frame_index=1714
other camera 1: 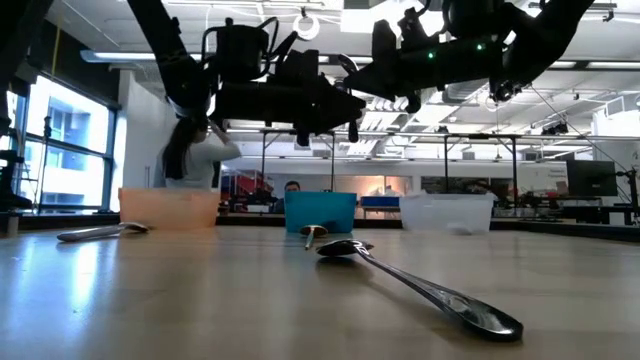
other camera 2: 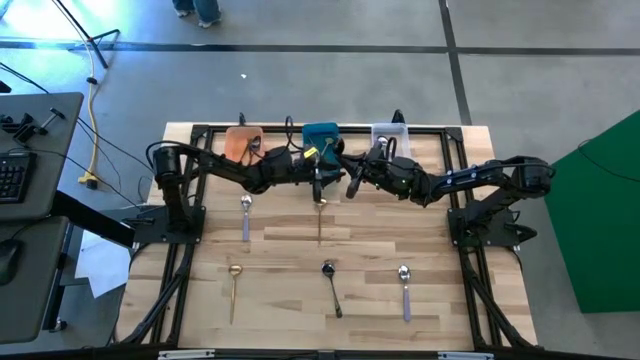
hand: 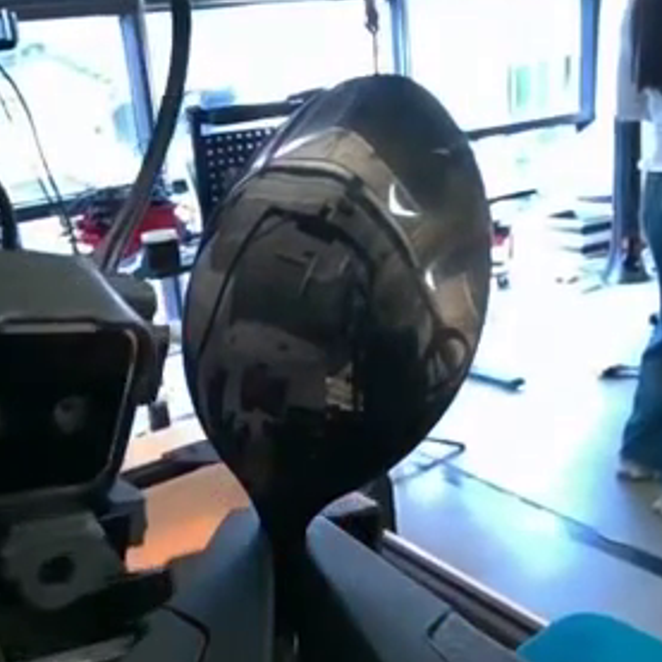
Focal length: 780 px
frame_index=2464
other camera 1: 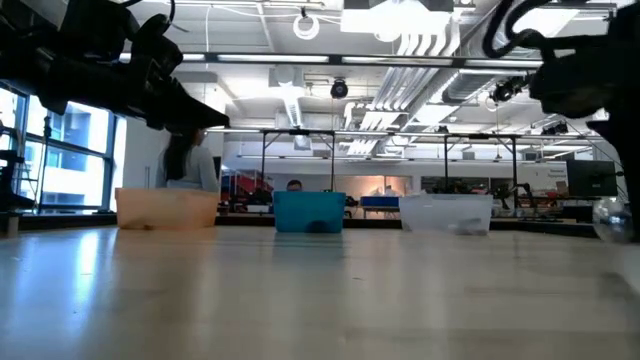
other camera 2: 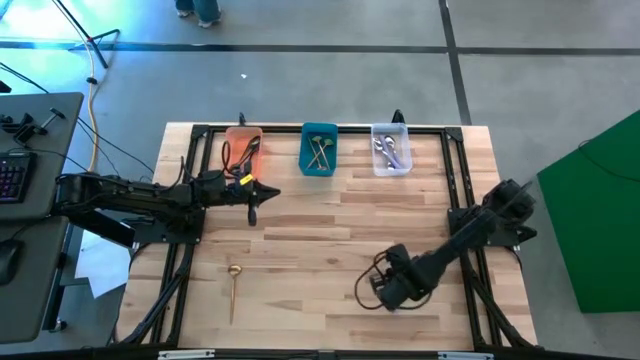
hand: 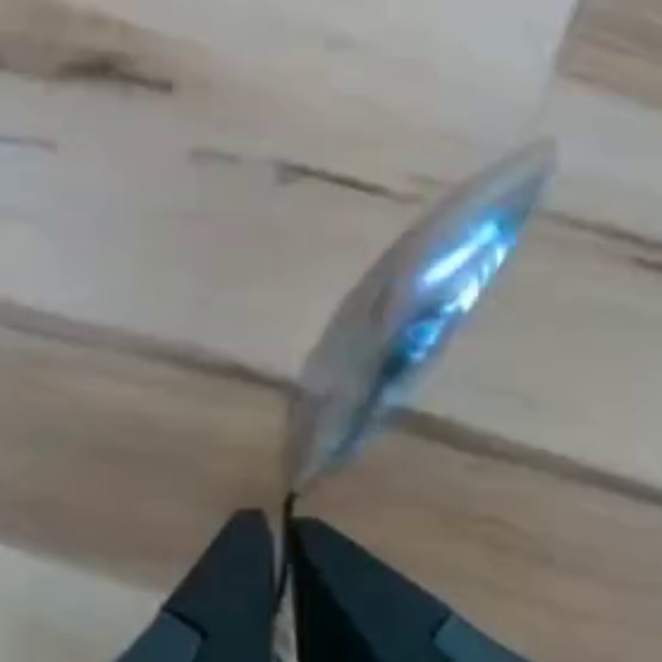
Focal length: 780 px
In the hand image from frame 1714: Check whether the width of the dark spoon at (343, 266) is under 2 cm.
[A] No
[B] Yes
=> A
